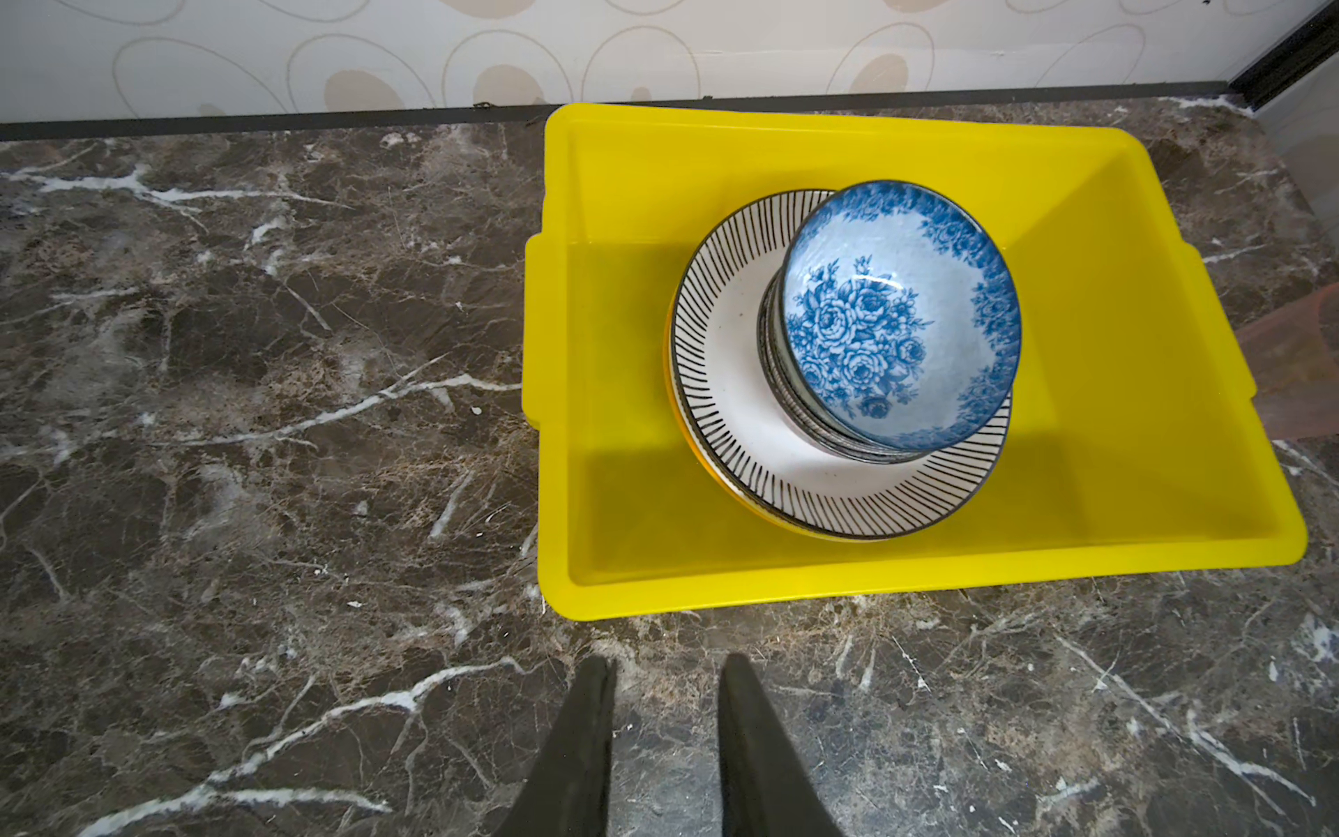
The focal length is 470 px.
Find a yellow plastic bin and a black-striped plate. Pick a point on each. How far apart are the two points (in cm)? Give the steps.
Yellow plastic bin: pixel (1137, 480), depth: about 28.7 cm
Black-striped plate: pixel (830, 495), depth: about 26.8 cm
Gap in the image plane: about 19.5 cm
Depth gap = 28.7 - 26.8 = 1.9 cm
Distance = sqrt(gap in the image plane^2 + depth gap^2) = sqrt(19.5^2 + 1.9^2) = 19.6 cm
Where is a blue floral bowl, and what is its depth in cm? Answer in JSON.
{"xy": [890, 323], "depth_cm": 25.8}
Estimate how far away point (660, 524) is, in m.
0.288
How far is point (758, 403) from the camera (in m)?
0.286
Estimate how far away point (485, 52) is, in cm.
36.2
